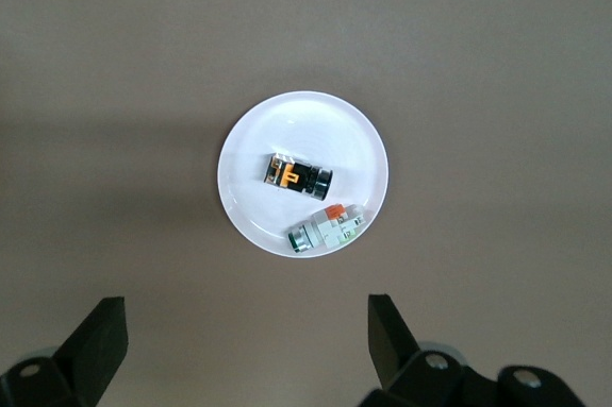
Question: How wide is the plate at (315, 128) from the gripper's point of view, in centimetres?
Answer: 18.5 centimetres

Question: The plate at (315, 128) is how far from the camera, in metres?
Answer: 0.447 metres

